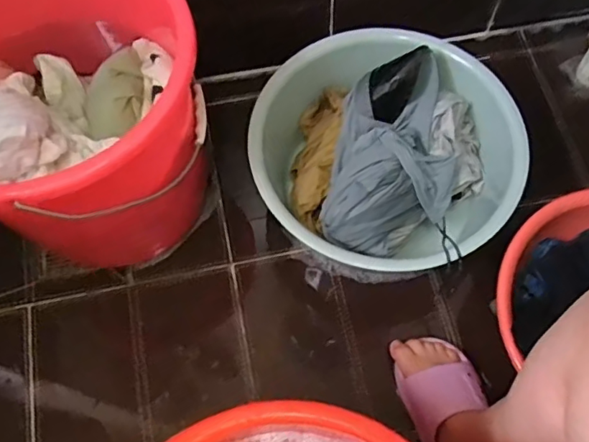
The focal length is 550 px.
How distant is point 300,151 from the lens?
87.1 centimetres

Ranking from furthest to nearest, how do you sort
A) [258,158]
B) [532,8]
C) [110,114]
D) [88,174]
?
[532,8] > [258,158] > [110,114] > [88,174]

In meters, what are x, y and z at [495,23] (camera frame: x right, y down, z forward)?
(0.372, -0.364, 1.013)

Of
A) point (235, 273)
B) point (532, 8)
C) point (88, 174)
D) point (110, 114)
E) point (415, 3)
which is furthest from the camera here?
point (415, 3)

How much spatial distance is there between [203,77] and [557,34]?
0.63 m

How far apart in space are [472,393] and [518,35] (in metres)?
0.67

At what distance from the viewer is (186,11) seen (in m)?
0.65

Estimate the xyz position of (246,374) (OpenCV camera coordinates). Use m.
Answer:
(-0.070, 0.228, 0.805)

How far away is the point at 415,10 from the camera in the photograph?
1.08 m

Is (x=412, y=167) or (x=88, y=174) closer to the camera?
(x=88, y=174)

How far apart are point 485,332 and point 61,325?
4.074 feet

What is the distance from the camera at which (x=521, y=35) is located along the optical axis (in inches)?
39.30

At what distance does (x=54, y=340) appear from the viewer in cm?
160.7

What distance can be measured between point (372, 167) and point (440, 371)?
0.29 meters

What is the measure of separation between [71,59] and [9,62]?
7.6 centimetres

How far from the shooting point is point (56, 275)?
872 mm

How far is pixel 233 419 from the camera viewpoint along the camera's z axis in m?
0.47

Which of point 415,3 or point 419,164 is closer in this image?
point 419,164

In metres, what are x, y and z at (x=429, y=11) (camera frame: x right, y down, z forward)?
(0.263, -0.404, 1.072)

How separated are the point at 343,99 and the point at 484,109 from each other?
213mm

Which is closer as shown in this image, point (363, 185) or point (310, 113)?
point (363, 185)

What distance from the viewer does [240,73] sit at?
39.61 inches

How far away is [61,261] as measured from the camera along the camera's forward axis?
873 millimetres
